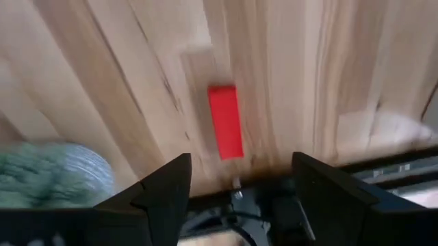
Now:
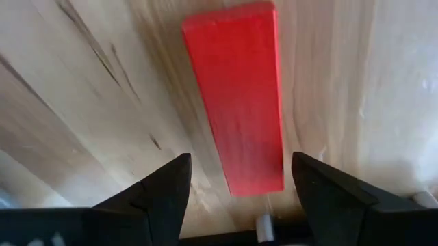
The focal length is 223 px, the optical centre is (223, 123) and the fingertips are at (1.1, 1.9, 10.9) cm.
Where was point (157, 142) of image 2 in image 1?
[189, 136]
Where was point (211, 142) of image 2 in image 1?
[212, 136]
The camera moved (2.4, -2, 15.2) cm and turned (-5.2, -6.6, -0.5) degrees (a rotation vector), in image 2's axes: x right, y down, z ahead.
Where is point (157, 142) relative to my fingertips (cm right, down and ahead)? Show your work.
Match in image 1: (189, 136)
Lens distortion: small
Without the rotation = (189, 136) rotated by (5.2, 6.6, 0.5) degrees = (215, 116)
Parallax in x = 215 - 157 = 58 px
Pixels from centre = 215 - 223 = -8 px
Depth = (focal length × move right - pixels from centre × move ahead) / parallax = (223 × 2.4 - (-8) × 15.2) / 58 = (535.2 - (-121.6)) / 58 = 656.8 / 58 = 11.3 cm
Right of the camera = (x - centre x) × depth / focal length = (157 - 223) × 11.3 / 223 = -3.3 cm
Down from the camera = (y - centre y) × depth / focal length = (142 - 123) × 11.3 / 223 = 1.0 cm
Offset = (right, down, depth) - fingertips = (-3.3, 1.0, 11.3) - (1.1, 1.9, 10.9) = (-4.4, -0.9, 0.4) cm
If I closed now, would that point be between the fingertips? maybe
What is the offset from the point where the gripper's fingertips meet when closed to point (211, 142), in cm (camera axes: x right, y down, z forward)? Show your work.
Match in image 1: (212, 136)
Lens distortion: small
Without the rotation = (212, 136) rotated by (5.2, 6.6, 0.5) degrees = (238, 116)
Parallax in x = 238 - 211 = 27 px
Pixels from centre = 238 - 223 = 15 px
Depth = (focal length × move right - pixels from centre × move ahead) / parallax = (223 × 2.4 - 15 × 15.2) / 27 = (535.2 - 228) / 27 = 307.2 / 27 = 11.4 cm
Right of the camera = (x - centre x) × depth / focal length = (211 - 223) × 11.4 / 223 = -0.6 cm
Down from the camera = (y - centre y) × depth / focal length = (142 - 123) × 11.4 / 223 = 1.0 cm
Offset = (right, down, depth) - fingertips = (-0.6, 1.0, 11.4) - (1.1, 1.9, 10.9) = (-1.7, -0.9, 0.5) cm
If I closed now, would that point be between the fingertips? maybe
